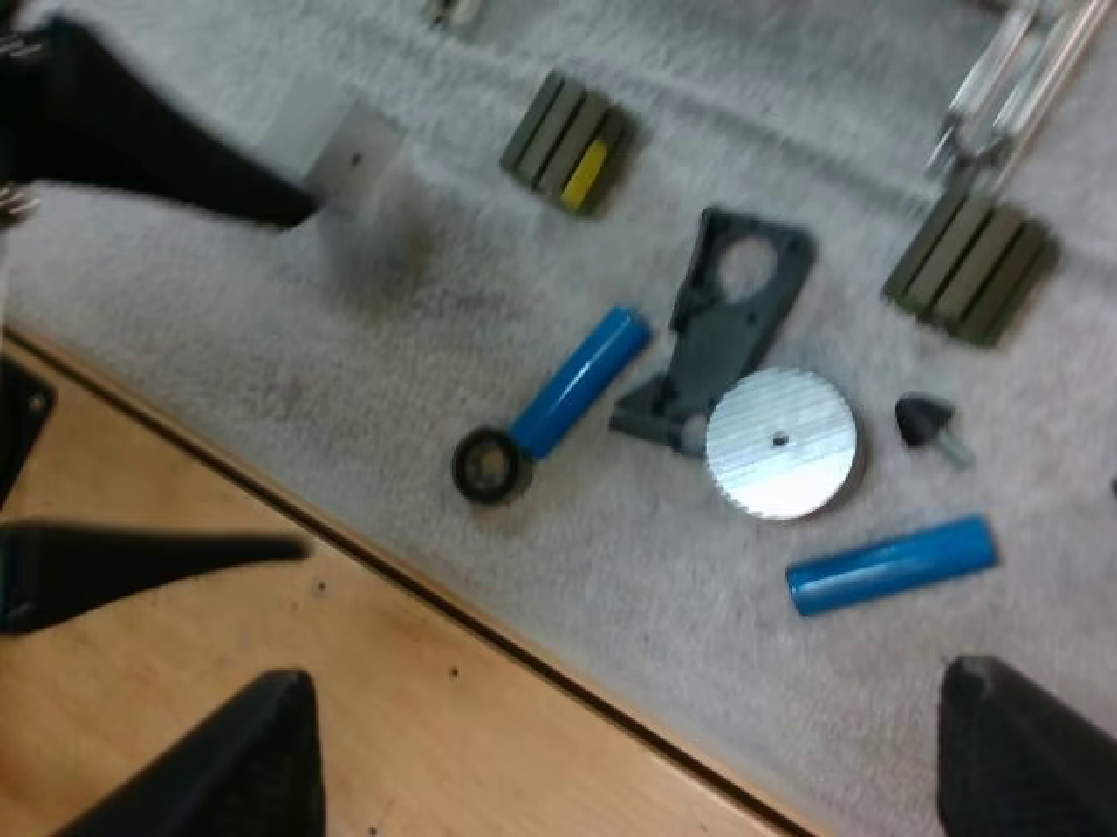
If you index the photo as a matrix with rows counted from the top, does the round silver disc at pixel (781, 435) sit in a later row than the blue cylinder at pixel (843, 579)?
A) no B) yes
A
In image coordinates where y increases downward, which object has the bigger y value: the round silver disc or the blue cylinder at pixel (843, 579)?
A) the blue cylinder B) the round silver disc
A
